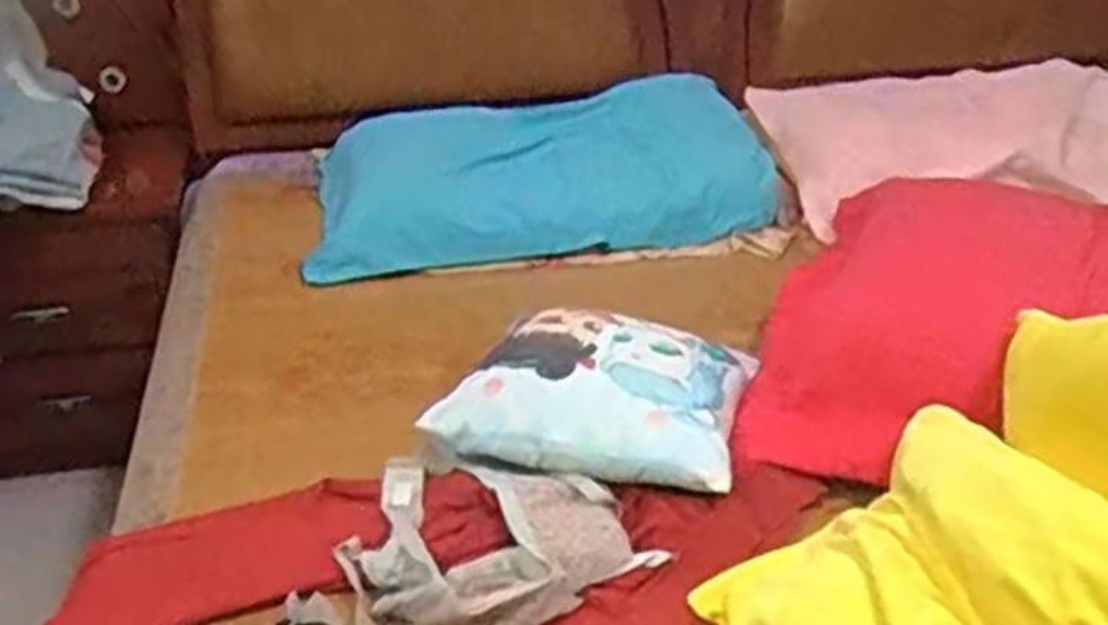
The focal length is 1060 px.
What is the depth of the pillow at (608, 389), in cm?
112.5
